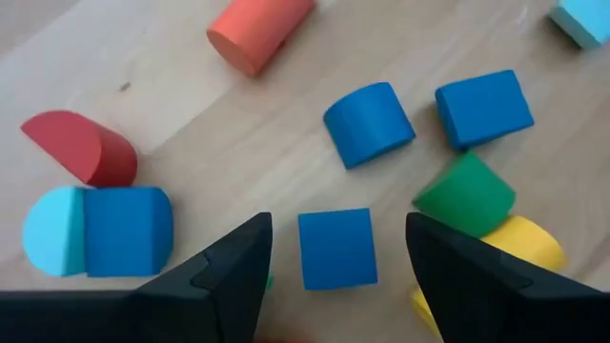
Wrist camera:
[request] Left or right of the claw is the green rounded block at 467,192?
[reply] right
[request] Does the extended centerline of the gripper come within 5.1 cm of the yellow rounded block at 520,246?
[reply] no
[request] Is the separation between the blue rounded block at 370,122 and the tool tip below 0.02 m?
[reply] no
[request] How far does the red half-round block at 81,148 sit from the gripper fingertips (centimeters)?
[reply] around 10.9 cm
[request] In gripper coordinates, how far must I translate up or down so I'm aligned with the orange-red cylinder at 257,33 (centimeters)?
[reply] up 6.8 cm
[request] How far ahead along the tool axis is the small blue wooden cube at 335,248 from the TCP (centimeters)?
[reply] around 1.0 cm
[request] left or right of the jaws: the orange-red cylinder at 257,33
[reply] left
